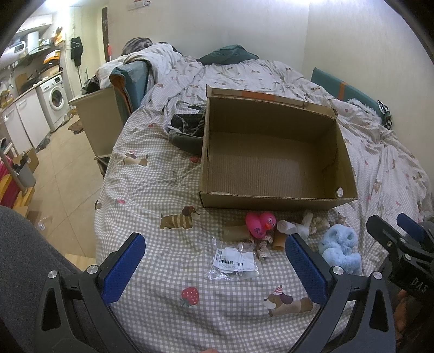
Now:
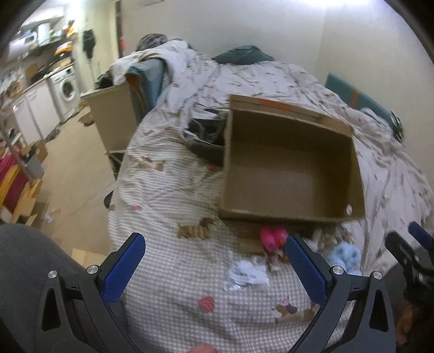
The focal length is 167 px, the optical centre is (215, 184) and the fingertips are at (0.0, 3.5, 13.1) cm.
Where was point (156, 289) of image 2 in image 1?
[138, 281]
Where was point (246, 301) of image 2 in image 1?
[234, 292]
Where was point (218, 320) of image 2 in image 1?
[204, 314]
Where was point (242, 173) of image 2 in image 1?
[223, 160]
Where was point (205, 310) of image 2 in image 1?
[189, 302]
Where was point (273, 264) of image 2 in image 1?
[261, 250]
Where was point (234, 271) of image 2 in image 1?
[219, 259]
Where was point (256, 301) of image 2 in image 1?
[245, 291]
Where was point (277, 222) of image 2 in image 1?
[264, 209]
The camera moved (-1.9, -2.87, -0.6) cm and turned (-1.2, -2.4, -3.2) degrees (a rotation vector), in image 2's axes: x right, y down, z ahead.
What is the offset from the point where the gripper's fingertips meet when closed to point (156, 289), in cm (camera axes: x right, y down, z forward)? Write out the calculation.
In image 1: (138, 281)
Lens distortion: too large to triangulate
Depth by eye: about 19.5 cm
Right of the camera: about -8.4 cm
Down from the camera: about 15.0 cm
Offset = (right, down, depth) - fingertips = (-8.4, 15.0, 19.5) - (0.0, 3.5, 13.1) = (-8.4, 11.5, 6.4) cm
Would closing now pinch that exact spot? no
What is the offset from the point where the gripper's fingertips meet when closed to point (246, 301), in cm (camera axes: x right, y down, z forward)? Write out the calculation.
In image 1: (234, 292)
Lens distortion: too large to triangulate
Depth by eye: about 18.7 cm
Right of the camera: about 4.3 cm
Down from the camera: about 16.2 cm
Offset = (right, down, depth) - fingertips = (4.3, 16.2, 18.7) - (0.0, 3.5, 13.1) = (4.3, 12.7, 5.6) cm
Would closing now pinch that exact spot? no
